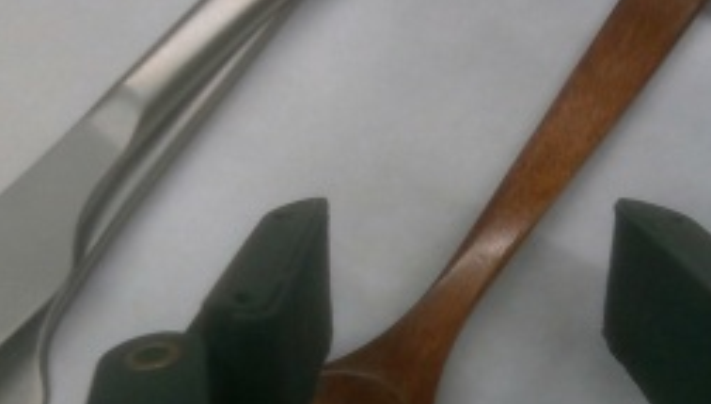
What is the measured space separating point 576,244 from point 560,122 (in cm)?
2.5

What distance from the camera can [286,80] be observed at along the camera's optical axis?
0.138 m

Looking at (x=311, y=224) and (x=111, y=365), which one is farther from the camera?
(x=311, y=224)

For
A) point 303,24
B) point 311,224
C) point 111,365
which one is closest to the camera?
point 111,365

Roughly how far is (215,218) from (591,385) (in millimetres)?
84

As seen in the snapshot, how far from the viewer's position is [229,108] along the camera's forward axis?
139 mm

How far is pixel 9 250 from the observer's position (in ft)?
0.460

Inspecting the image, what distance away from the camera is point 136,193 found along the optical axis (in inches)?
5.45

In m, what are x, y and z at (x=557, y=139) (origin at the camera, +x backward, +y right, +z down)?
(-0.122, 0.041, -0.013)

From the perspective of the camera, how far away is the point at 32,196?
0.142 meters

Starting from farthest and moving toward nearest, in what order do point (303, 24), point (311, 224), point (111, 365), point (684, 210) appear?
point (303, 24) → point (684, 210) → point (311, 224) → point (111, 365)

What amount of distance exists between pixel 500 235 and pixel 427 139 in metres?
0.028

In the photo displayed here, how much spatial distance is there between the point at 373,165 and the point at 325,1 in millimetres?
40

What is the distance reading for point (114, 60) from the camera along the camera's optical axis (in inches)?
5.74

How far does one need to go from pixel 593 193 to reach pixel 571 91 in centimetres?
2.2

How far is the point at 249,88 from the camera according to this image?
139 mm

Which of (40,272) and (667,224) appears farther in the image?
(40,272)

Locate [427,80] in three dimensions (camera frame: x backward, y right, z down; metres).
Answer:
(-0.133, 0.016, -0.027)

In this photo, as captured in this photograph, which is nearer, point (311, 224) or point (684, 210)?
point (311, 224)

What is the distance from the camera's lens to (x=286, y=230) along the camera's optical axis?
89 mm

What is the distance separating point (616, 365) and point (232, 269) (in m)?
0.080

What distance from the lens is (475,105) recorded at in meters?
0.131

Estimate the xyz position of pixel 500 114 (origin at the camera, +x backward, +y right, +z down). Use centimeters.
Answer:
(-12.9, 3.1, -1.9)
